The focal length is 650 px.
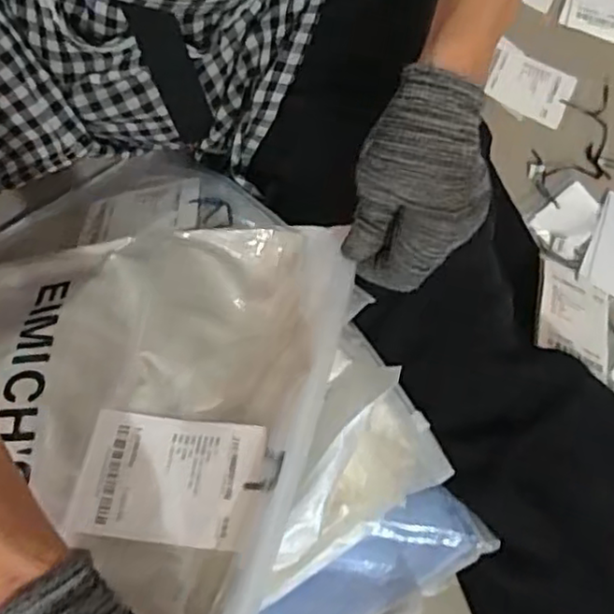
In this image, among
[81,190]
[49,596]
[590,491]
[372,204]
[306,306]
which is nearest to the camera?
[49,596]

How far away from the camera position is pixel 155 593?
372 mm

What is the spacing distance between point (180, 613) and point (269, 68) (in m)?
0.354

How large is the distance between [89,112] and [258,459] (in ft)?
0.964

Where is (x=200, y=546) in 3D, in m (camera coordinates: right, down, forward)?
(-0.057, 0.124, 0.369)

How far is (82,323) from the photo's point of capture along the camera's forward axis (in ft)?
1.482

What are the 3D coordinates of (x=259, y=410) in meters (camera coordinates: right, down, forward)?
(-0.028, 0.058, 0.391)

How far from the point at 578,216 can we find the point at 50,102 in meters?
0.471

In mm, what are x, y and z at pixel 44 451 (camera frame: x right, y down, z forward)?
(-159, 85, 411)

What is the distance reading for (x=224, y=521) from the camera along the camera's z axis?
372 mm

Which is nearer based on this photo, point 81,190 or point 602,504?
point 602,504

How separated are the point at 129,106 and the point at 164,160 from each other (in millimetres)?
83

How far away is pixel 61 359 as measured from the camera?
1.448 feet

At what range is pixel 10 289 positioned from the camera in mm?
491

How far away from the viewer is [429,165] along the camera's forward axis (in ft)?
1.131

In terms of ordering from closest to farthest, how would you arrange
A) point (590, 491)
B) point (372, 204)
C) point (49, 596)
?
point (49, 596)
point (372, 204)
point (590, 491)

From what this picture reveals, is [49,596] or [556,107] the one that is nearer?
[49,596]

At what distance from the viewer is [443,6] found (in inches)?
14.14

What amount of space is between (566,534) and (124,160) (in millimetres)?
448

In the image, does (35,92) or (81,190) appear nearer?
(35,92)

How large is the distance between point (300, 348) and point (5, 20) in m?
0.318

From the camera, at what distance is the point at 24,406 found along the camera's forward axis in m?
0.427

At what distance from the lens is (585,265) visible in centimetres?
59.0
